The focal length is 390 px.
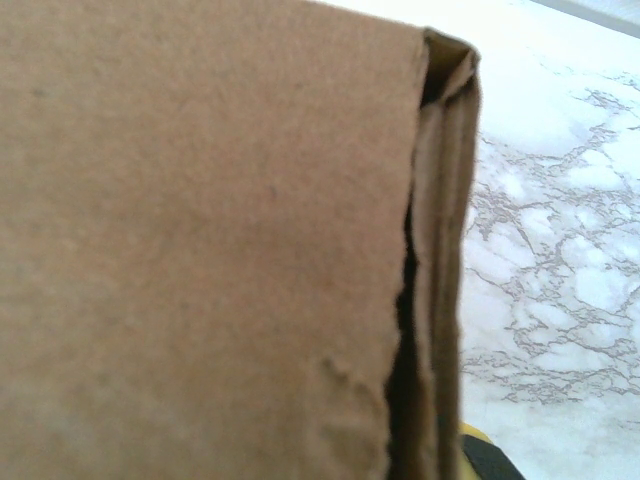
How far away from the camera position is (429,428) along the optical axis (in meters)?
0.063

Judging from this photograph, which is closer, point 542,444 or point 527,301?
point 542,444

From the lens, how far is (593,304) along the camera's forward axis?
0.205m

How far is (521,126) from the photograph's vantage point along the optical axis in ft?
0.780

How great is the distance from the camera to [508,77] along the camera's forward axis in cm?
25.0

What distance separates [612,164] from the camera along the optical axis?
0.779 ft

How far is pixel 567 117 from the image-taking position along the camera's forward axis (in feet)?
0.803

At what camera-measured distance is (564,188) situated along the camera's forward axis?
0.227 m

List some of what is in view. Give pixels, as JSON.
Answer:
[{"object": "cardboard", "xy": [200, 250]}]

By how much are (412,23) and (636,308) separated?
21.4 cm

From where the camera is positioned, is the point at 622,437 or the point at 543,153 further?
the point at 543,153

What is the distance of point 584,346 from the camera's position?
19.7 cm

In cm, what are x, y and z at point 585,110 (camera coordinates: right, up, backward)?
(17.0, 8.5, -24.9)

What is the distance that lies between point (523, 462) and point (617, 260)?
12.2 cm

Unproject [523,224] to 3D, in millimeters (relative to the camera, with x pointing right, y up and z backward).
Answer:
(112, 10, -215)

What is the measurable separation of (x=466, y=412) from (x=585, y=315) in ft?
0.277

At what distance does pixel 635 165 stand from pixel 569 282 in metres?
0.097

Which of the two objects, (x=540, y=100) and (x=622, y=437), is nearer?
(x=622, y=437)
